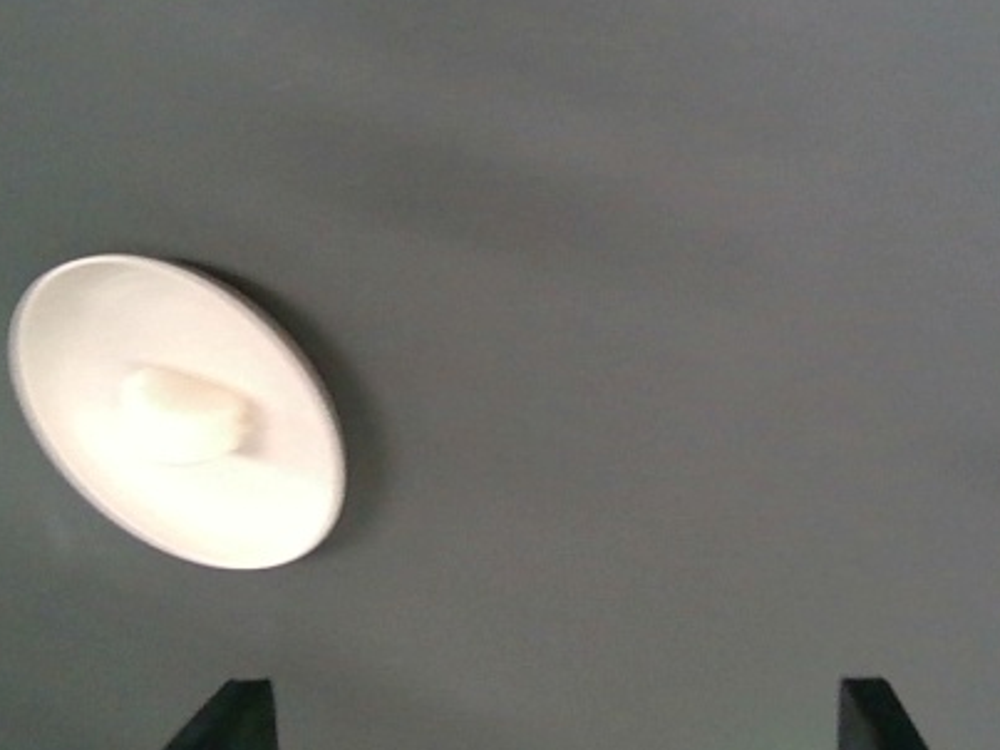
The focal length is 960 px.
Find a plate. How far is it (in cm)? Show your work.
Pixel: (98, 309)
Edges: (31, 288), (327, 535)
Apparent size = sqrt((327 - 31)^2 + (535 - 288)^2) = 386 px
Actual size: about 20.1 cm
Distance = focal length * actual size / apparent size = 960 * 20.1 / 386 = 50.0 cm
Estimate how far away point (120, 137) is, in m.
0.466
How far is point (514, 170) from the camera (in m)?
0.417
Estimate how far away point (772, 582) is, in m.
0.490
